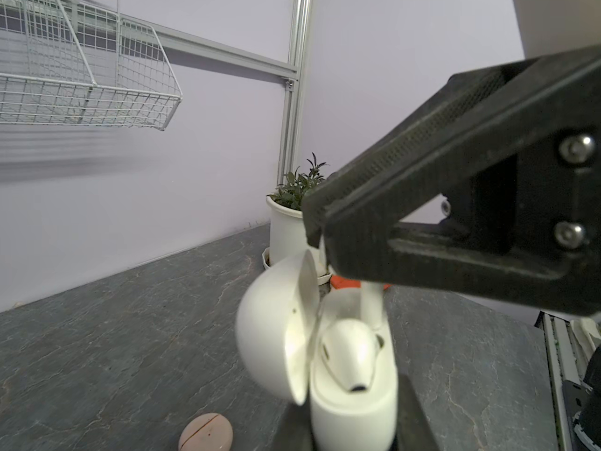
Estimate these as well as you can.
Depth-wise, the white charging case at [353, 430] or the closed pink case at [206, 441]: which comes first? white charging case
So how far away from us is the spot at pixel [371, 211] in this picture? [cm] 7
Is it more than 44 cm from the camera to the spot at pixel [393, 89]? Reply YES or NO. YES
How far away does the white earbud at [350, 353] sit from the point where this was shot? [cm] 7
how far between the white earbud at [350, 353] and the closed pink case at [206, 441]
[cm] 33
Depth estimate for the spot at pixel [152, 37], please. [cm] 54
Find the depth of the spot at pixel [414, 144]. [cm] 8
